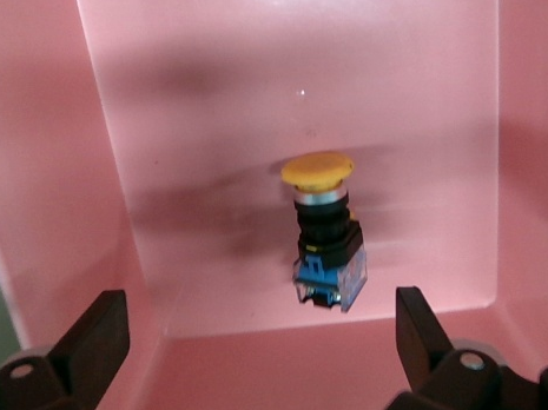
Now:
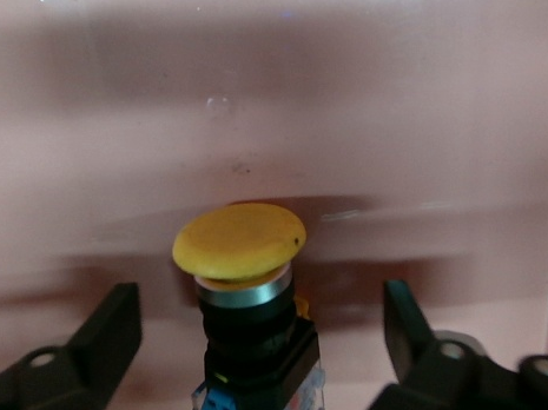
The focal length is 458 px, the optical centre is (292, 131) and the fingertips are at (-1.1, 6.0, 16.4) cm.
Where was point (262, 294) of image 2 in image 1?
[333, 196]
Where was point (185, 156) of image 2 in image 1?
[279, 127]
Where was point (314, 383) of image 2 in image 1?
[361, 257]
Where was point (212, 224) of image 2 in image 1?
[300, 162]
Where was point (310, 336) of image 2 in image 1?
[357, 228]
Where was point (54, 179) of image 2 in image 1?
[198, 148]
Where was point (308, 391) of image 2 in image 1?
[358, 261]
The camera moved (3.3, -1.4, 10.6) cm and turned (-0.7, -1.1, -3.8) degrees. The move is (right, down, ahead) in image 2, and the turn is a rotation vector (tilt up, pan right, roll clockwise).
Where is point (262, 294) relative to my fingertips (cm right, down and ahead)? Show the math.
Match in image 1: (333, 196)
Lens distortion: small
With the camera's turn undone = (333, 196) rotated by (0.7, 1.1, 3.8) degrees = (338, 193)
Parallax in y = 193 - 294 = -101 px
Pixels from centre = 193 - 131 = 62 px
Depth = (focal length · move down - pixels from centre · move ahead) / parallax = (458 · (-1.4) - 62 · 10.6) / (-101) = (-641.2 - 657.2) / (-101) = -1298.4 / (-101) = 12.9 cm
Right of the camera = (x - centre x) · depth / focal length = (262 - 292) · 12.9 / 458 = -0.8 cm
Down from the camera = (y - centre y) · depth / focal length = (294 - 131) · 12.9 / 458 = 4.6 cm
Offset = (right, down, depth) - fingertips = (-0.8, 4.6, 12.9) - (-1.1, 6.0, 16.4) = (0.3, -1.4, -3.5) cm
Between the fingers? maybe
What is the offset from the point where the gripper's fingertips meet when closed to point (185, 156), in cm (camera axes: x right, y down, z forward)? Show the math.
Match in image 1: (279, 127)
Lens distortion: small
With the camera's turn undone = (279, 127) rotated by (0.7, 1.1, 3.8) degrees = (288, 121)
Parallax in x = 288 - 185 = 103 px
Pixels from centre = 288 - 292 = -4 px
Depth = (focal length · move right - pixels from centre · move ahead) / parallax = (458 · 3.3 - (-4) · 10.6) / 103 = (1511.4 - (-42.4)) / 103 = 1553.8 / 103 = 15.1 cm
Right of the camera = (x - centre x) · depth / focal length = (185 - 292) · 15.1 / 458 = -3.5 cm
Down from the camera = (y - centre y) · depth / focal length = (156 - 131) · 15.1 / 458 = 0.8 cm
Offset = (right, down, depth) - fingertips = (-3.5, 0.8, 15.1) - (-1.1, 6.0, 16.4) = (-2.4, -5.2, -1.3) cm
Between the fingers? no
